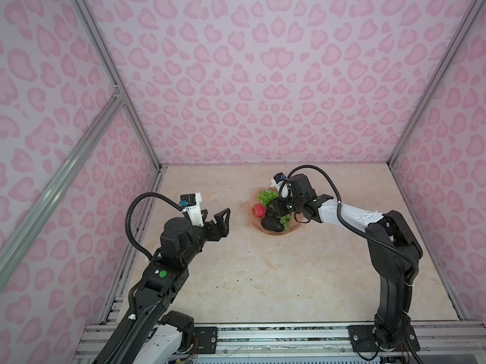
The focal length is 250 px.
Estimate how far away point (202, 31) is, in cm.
82.3
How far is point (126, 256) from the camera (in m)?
0.982
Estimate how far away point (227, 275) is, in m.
0.885
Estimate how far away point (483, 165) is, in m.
0.767
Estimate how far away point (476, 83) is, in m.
0.781
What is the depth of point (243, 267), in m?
0.900
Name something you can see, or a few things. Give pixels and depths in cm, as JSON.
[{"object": "aluminium base rail", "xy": [204, 346], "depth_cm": 73.6}]
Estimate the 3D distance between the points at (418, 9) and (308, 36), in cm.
34.7
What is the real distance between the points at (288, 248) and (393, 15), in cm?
86.5
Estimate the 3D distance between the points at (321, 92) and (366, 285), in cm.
74.7
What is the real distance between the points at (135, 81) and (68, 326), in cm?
84.4
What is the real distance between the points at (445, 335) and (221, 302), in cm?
71.3
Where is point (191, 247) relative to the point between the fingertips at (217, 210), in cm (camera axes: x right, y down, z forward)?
-3.1, 7.0, -17.4
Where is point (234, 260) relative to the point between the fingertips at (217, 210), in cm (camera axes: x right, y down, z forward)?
3.3, 20.5, 16.9
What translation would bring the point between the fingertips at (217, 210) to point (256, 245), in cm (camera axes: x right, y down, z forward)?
11.5, 15.9, 20.6
